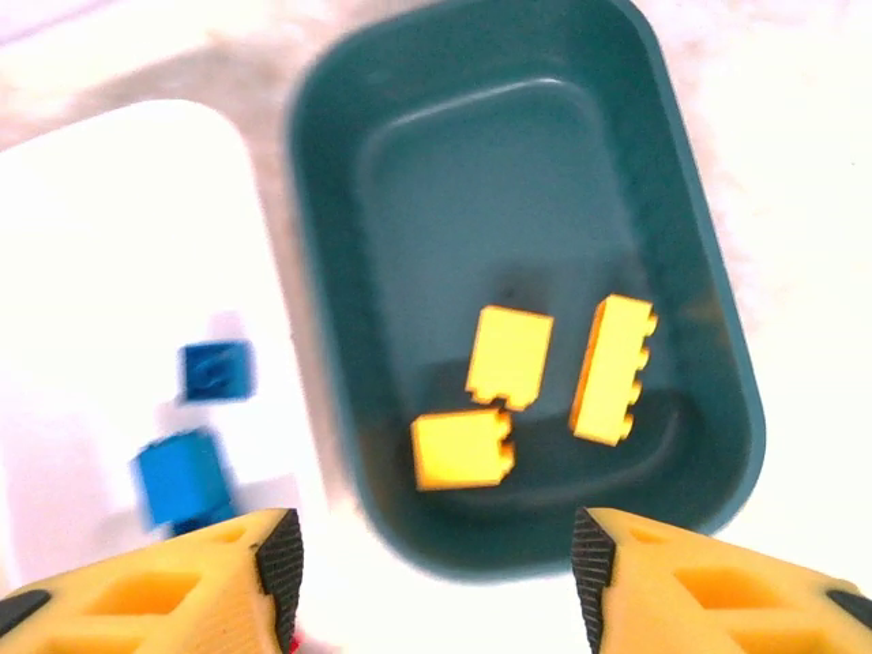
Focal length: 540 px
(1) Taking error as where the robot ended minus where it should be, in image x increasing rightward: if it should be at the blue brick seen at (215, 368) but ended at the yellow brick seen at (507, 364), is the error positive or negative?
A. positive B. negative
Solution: A
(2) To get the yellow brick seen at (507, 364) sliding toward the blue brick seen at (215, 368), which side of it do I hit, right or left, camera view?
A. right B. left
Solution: A
